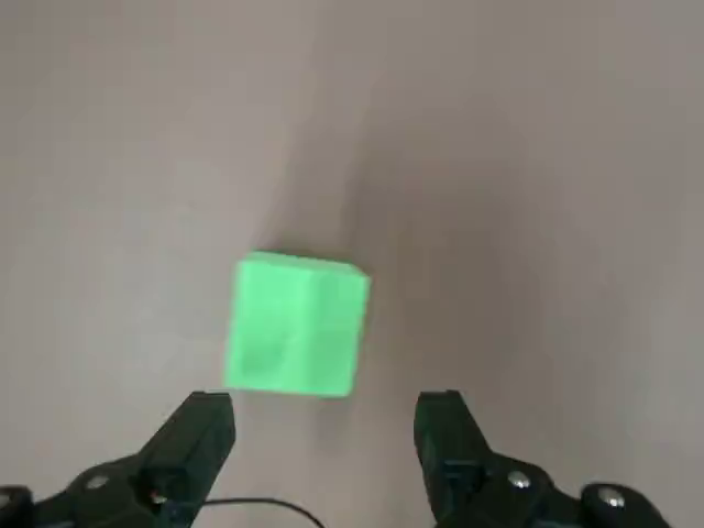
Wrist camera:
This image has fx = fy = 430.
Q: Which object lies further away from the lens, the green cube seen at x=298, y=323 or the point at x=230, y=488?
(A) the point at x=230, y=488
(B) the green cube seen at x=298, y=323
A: A
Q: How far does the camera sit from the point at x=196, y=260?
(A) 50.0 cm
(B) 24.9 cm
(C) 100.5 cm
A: B
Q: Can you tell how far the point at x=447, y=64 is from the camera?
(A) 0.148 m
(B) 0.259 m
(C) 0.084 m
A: B
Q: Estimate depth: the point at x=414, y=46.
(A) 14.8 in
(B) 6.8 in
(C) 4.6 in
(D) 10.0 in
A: D
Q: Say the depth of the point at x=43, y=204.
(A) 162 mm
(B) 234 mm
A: B
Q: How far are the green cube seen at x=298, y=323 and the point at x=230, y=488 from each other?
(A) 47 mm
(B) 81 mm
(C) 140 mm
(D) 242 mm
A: C
